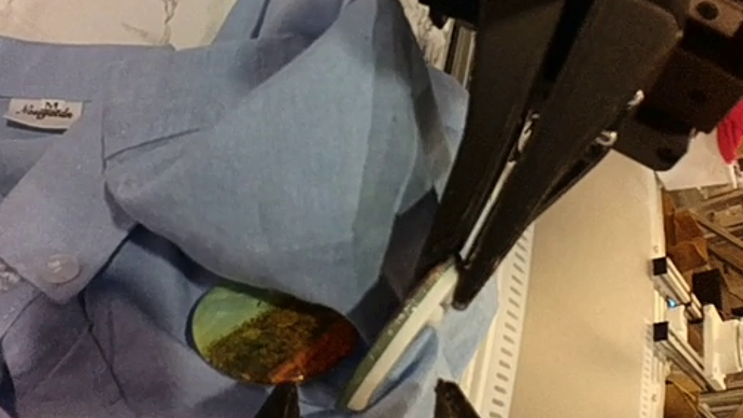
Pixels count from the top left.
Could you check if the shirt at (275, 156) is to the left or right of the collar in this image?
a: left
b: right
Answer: b: right
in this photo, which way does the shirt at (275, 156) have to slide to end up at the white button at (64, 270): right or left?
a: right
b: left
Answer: b: left
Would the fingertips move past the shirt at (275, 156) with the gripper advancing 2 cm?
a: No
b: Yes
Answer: a: No
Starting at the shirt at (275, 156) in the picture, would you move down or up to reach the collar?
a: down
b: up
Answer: a: down
